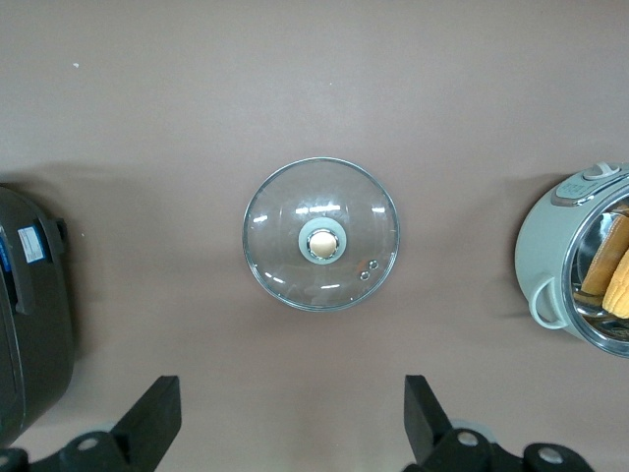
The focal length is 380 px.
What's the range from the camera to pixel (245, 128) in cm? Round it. 56 centimetres.
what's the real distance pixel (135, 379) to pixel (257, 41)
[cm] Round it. 56 centimetres.
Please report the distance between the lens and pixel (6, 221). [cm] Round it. 46 centimetres.
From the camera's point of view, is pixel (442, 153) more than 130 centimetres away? Nope.
